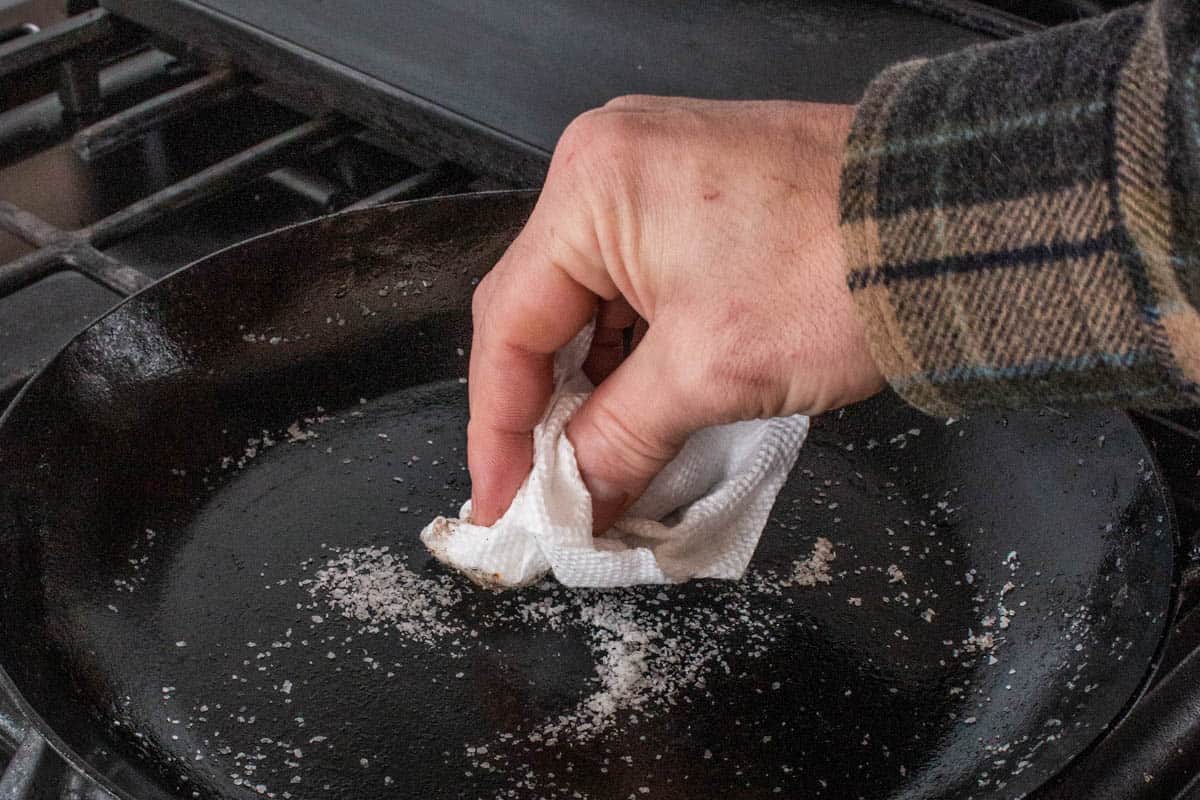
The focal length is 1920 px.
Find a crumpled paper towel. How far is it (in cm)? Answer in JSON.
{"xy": [652, 531], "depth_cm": 52.4}
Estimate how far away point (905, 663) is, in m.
0.504
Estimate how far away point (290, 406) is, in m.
0.594
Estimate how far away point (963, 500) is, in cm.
55.3
